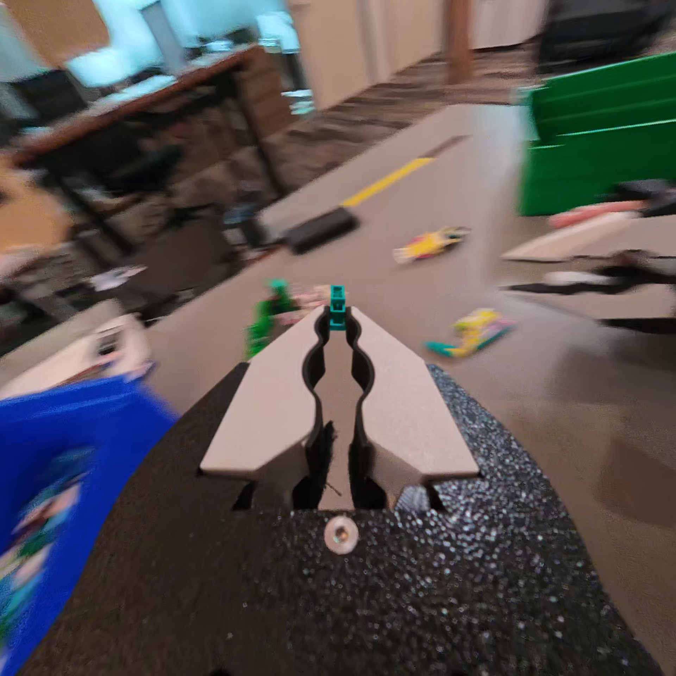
is the small teal studded brick located at column 337, row 307 nearer to camera compared to the grey table located at column 420, row 300
yep
is the spot at column 179, row 214 nearer to camera compared to the green lego tree located at column 269, row 318
nope
is the spot at column 229, row 139 nearer to camera compared to the spot at column 481, row 449
nope
is the spot at column 413, row 371 nearer to camera compared to the spot at column 25, row 469
yep
is the spot at column 433, row 413 nearer to camera compared to the spot at column 0, row 335
yep
